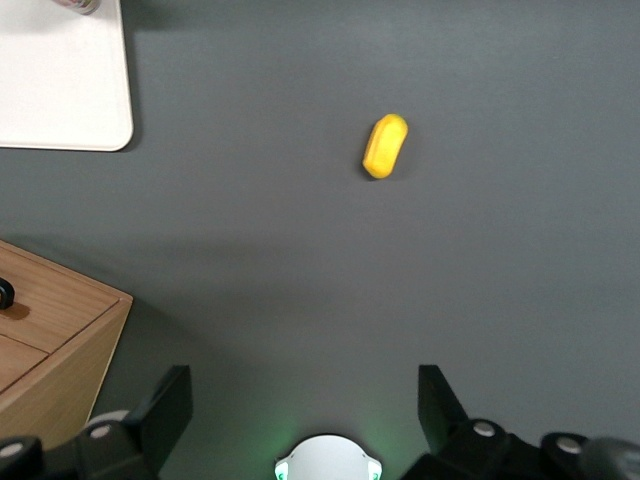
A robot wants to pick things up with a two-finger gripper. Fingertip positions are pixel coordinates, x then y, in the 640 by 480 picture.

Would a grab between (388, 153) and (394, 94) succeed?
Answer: No

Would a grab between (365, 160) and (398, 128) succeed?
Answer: No

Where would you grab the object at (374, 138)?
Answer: [[361, 136], [402, 153]]

